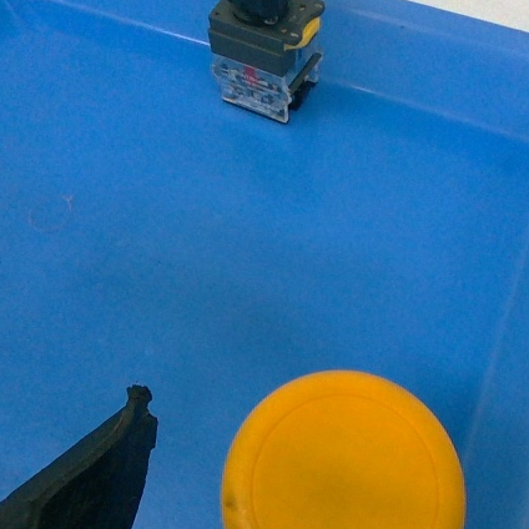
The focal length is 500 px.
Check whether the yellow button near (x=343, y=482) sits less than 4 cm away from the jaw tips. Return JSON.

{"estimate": true}

